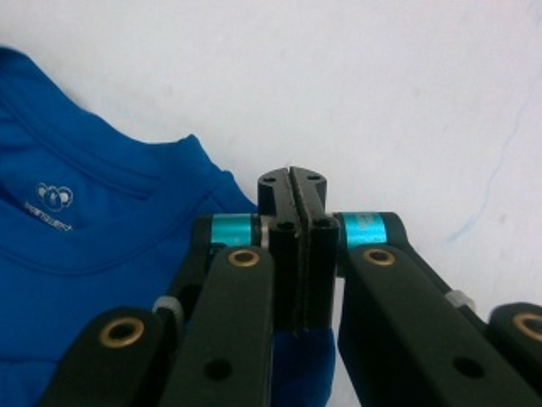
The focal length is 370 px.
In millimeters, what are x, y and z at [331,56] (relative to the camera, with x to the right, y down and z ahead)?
(32, -78, 198)

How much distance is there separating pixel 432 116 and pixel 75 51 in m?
0.202

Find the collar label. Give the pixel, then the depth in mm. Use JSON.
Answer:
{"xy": [53, 199], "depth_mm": 157}

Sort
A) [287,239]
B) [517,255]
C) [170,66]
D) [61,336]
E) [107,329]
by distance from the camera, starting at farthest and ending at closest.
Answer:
[170,66] → [517,255] → [61,336] → [287,239] → [107,329]

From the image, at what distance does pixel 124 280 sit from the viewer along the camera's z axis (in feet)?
0.423

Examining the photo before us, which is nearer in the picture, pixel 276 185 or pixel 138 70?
pixel 276 185

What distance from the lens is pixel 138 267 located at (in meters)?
0.131

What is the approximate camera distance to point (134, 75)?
0.200 metres

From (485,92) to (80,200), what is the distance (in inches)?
7.61

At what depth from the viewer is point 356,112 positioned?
178 millimetres

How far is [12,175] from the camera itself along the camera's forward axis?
0.538 feet

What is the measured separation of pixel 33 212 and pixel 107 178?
36 millimetres

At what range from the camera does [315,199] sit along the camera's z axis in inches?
3.72

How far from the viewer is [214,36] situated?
21.2cm

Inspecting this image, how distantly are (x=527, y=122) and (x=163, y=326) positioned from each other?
18.1cm

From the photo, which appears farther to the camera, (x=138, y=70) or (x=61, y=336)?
(x=138, y=70)

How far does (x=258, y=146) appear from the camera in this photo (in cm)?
17.1

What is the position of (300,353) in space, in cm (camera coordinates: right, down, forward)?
(0.8, 4.0, 9.9)
